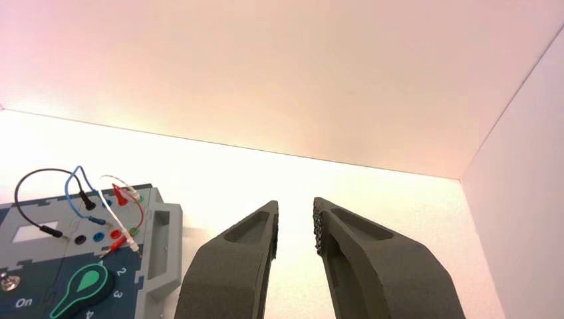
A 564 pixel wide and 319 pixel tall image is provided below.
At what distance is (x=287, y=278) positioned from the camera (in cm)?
41.4

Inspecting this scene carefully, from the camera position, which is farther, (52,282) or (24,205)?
(24,205)

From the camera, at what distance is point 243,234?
0.308ft

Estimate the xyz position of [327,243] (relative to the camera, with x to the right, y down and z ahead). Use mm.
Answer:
(21, 34, 118)

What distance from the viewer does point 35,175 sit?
0.556 meters

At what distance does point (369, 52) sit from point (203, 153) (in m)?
0.378

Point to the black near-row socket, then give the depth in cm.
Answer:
(80,239), 37.8 cm

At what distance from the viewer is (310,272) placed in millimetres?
423

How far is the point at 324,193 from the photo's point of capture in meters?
0.534

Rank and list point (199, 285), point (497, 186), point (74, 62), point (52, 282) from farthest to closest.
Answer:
point (74, 62)
point (497, 186)
point (52, 282)
point (199, 285)

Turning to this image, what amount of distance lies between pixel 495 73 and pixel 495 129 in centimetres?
10.4

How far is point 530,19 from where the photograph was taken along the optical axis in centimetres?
37.5

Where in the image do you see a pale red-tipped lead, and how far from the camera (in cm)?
(120,195), 42.6 cm

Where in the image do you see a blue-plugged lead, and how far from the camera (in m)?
(97,221), 0.376 m

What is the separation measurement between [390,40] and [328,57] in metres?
0.095

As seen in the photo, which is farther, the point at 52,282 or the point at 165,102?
the point at 165,102

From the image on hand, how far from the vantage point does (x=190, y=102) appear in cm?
57.9

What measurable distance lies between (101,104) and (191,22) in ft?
1.056

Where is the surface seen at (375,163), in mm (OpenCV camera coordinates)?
(200, 4, 580)

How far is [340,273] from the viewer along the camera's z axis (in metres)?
0.111
